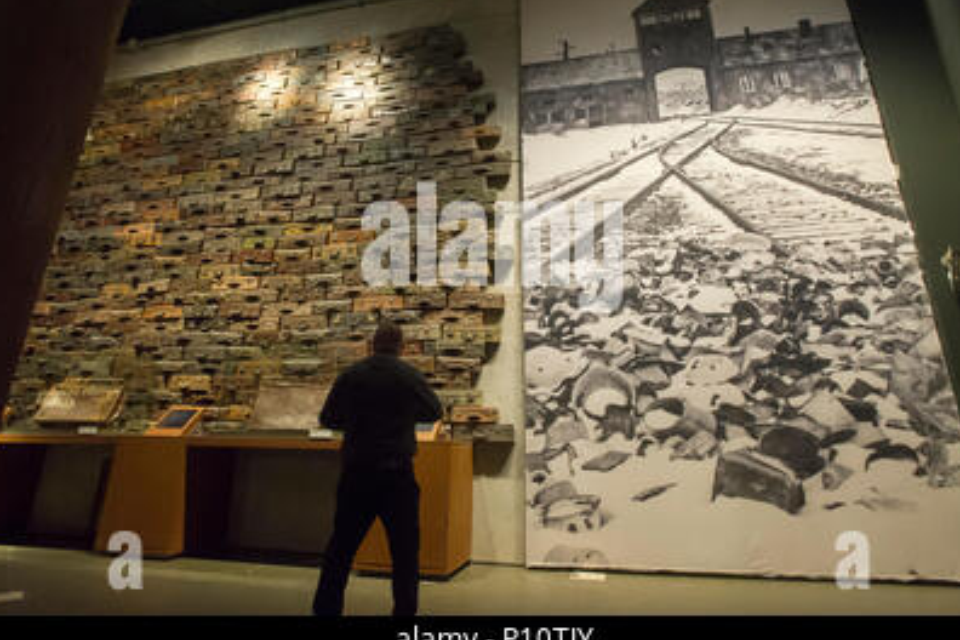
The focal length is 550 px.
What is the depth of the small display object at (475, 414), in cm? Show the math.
Edge pixels: (446, 414), (498, 414)
Physical size ~ 35.0 cm
Apparent size = 498 - 446 = 52 px
Depth = focal length * physical size / apparent size = 550 * 35.0 / 52 = 370.2 cm
